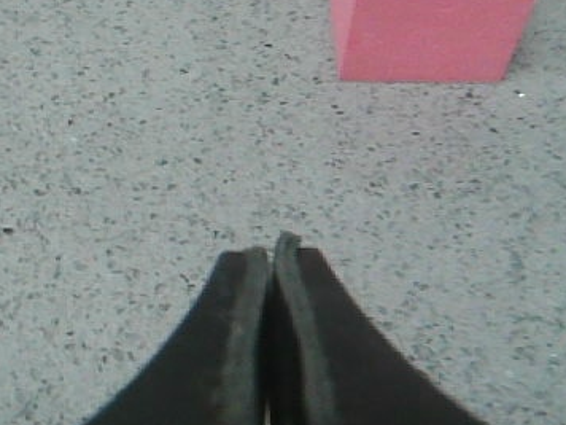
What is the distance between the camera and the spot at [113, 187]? 0.246 metres
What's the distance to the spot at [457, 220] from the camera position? 0.247 metres
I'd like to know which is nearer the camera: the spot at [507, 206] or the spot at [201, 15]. the spot at [507, 206]
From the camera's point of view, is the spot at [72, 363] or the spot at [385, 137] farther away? the spot at [385, 137]
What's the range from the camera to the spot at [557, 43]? 0.293 metres
